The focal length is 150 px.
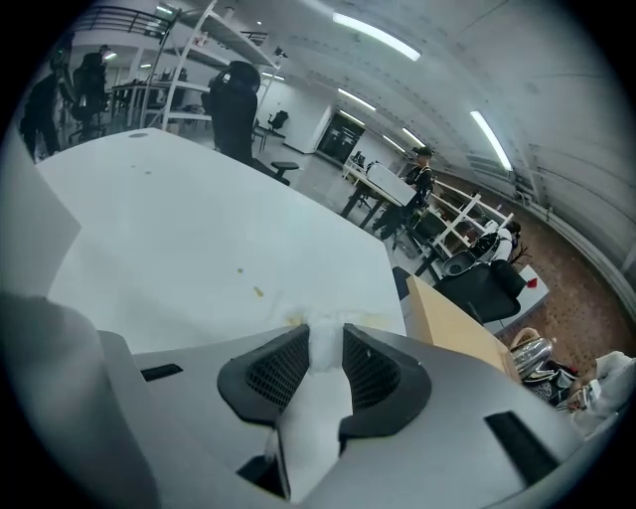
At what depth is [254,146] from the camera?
11.085 feet

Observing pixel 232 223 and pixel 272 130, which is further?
pixel 272 130

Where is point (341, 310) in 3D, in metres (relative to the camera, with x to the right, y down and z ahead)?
(0.017, 0.058, 0.146)

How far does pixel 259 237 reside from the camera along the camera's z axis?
0.16m

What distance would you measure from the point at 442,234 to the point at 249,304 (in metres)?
3.90

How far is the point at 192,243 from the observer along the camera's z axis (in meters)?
0.11

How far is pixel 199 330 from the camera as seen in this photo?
7.3 cm

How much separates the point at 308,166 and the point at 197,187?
4.79 meters

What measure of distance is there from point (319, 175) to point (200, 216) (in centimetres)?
439.1

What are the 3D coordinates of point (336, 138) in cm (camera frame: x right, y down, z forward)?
(47.9, -486.3, 543.4)

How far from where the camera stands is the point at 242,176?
0.24m

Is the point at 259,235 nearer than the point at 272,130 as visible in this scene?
Yes

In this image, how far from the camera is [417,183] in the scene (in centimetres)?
172.6

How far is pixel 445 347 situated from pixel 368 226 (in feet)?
9.17

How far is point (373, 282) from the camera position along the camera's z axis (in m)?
0.20

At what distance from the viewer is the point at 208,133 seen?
204.1 centimetres

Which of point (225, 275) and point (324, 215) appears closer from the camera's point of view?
point (225, 275)

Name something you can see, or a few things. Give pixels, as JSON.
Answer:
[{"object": "white tissue", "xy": [325, 346]}]
